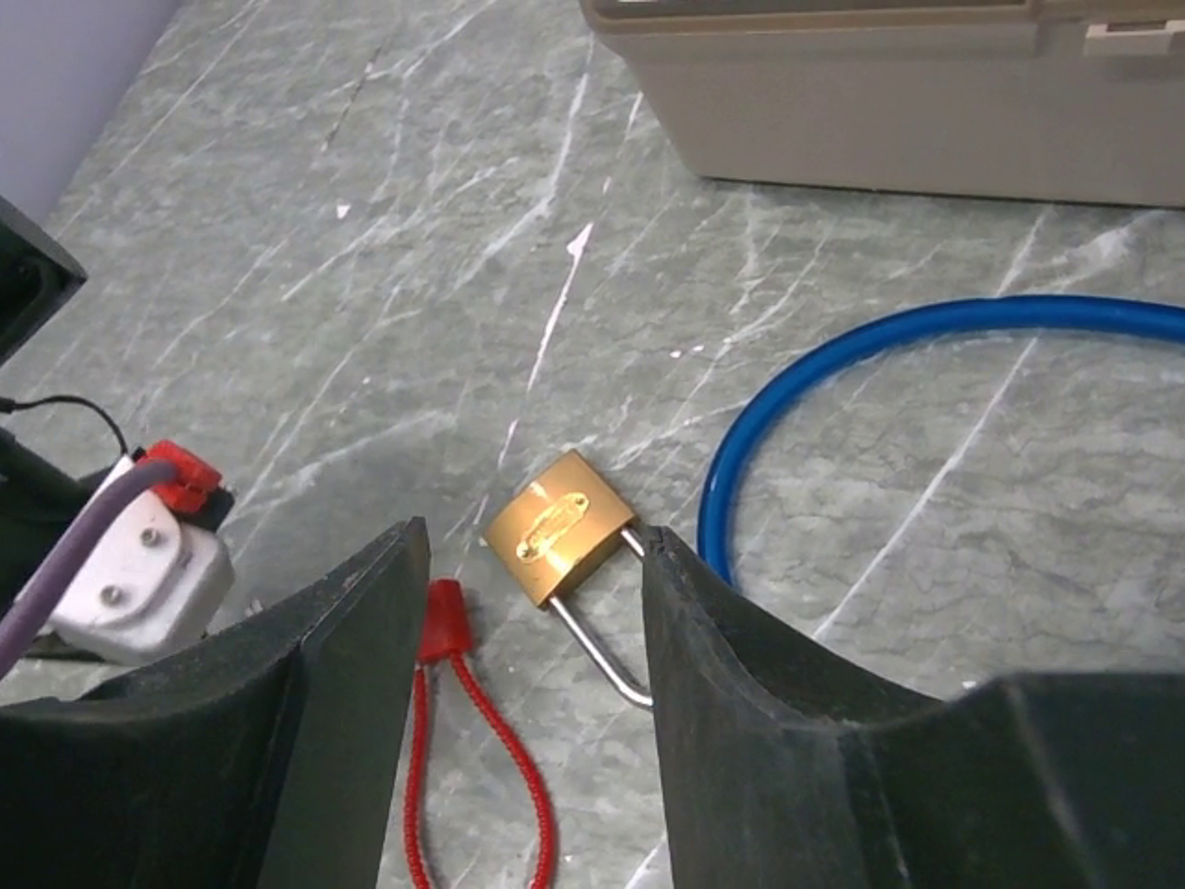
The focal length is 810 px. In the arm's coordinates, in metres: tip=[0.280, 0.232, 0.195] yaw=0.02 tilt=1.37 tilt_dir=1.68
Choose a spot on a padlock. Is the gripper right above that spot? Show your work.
Padlock: at (565, 523)
Going straight down, the gripper lands at: (747, 702)
Gap right in the image ≈ -0.066 m
Gap up in the image ≈ 0.074 m
Image right, in the arm's axes = (cos(yaw), sin(yaw)) = (cos(0.02), sin(0.02)) = (1.000, 0.020)
Image up, in the arm's axes = (-sin(yaw), cos(yaw)) = (-0.020, 1.000)
Move = gap right × image right + gap up × image up = -0.066 × (1.000, 0.020) + 0.074 × (-0.020, 1.000) = (-0.067, 0.073) m
Goal = tip + move = (0.280, 0.232) + (-0.067, 0.073) = (0.213, 0.305) m
Distance to move = √((-0.067)² + 0.073²) = 0.099 m
Lined up (within 0.02 m)? 0.099 ≥ 0.02, so no
